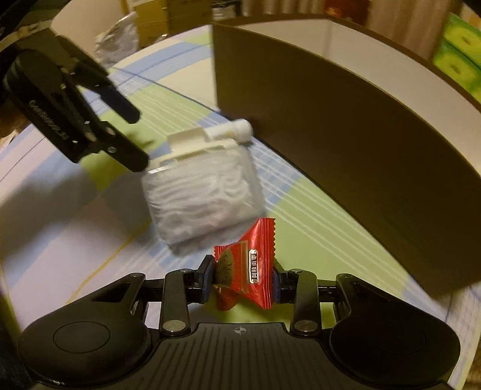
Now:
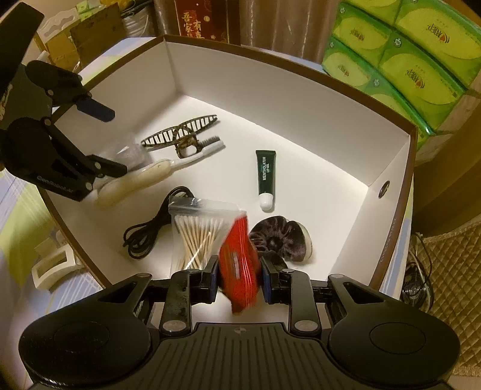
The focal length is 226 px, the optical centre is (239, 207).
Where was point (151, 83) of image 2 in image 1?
[313, 48]
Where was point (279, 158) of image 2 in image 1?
hidden
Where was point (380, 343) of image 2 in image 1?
on the gripper
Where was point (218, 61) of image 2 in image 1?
[378, 51]
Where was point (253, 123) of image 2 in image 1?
hidden
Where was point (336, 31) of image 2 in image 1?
[433, 63]
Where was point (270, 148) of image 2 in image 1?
hidden
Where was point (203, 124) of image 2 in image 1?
hidden
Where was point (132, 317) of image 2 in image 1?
on the gripper
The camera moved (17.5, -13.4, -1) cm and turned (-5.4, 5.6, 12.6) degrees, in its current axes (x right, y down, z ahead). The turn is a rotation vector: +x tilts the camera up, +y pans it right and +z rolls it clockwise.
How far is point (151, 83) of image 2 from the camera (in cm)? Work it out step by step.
In image 1: (313, 48)
Lens distortion: too large to triangulate
Depth ~ 30.2 cm
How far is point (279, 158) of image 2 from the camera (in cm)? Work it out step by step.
In image 1: hidden, so can't triangulate
Depth ~ 30.1 cm
